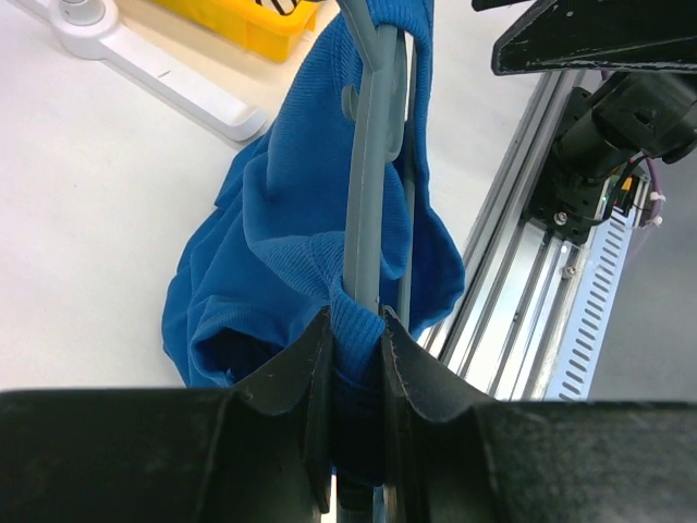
Operator: Which is the closer of the two, pixel (331, 445) or pixel (601, 23)?
Robot: pixel (331, 445)
Operator: Which is the closer of the two, pixel (264, 28) or pixel (514, 447)?
Robot: pixel (514, 447)
Operator: Which is the closer of the two, pixel (109, 363) or pixel (417, 171)?
Robot: pixel (417, 171)
Operator: Tell me how far into the scene pixel (518, 284) sits, measured from the camera.
Robot: 403 millimetres
Operator: Tell me how far it is between pixel (264, 28) and pixel (331, 445).
Robot: 389 millimetres
Operator: Could you work out the distance between pixel (601, 23) and pixel (109, 363)?
Robot: 346 millimetres
